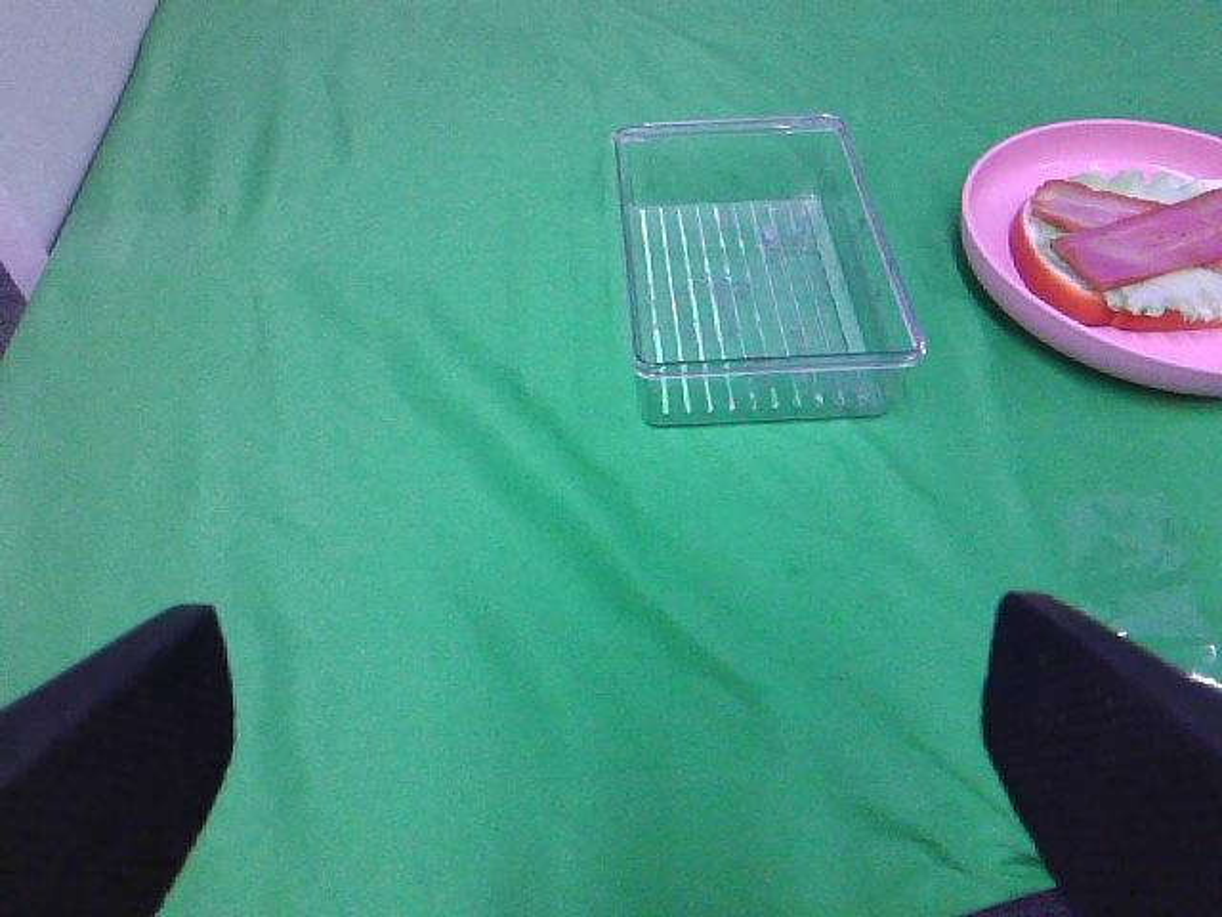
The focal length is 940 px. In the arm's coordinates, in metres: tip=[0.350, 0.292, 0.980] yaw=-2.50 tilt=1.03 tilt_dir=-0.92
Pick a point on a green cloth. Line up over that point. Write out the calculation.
Green cloth: pixel (575, 658)
Where the gripper would land: below the image
Error right in the image ≈ -0.012 m
Error up in the image ≈ 0.111 m
Image right, in the arm's axes = (cos(yaw), sin(yaw)) = (cos(-2.50), sin(-2.50)) = (-0.801, -0.598)
Image up, in the arm's axes = (-sin(yaw), cos(yaw)) = (0.598, -0.801)
Move = error right × image right + error up × image up = -0.012 × (-0.801, -0.598) + 0.111 × (0.598, -0.801) = (0.076, -0.082) m
New position = tip + move = (0.350, 0.292) + (0.076, -0.082) = (0.426, 0.210) m
Length of the move = √(0.076² + (-0.082)²) = 0.112 m
Lined up to begin with (within 0.02 m)? 0.112 ≥ 0.02, so no
